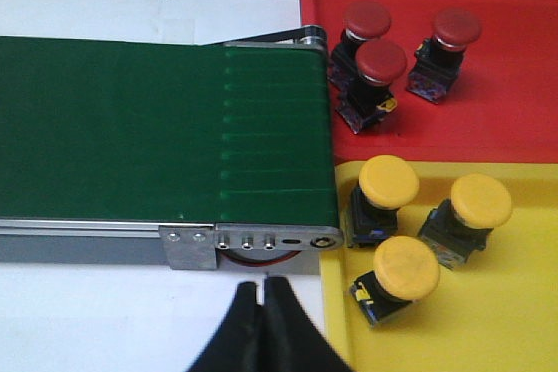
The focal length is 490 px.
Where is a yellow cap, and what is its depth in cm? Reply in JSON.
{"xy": [389, 182], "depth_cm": 30.9}
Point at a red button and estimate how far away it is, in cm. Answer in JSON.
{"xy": [367, 19], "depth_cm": 38.3}
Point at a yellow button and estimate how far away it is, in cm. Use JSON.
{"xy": [405, 264], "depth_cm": 28.3}
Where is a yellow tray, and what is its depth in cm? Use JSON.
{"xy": [480, 357], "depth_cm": 33.1}
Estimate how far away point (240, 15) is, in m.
0.492
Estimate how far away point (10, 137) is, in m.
0.321
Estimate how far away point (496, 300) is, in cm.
35.2
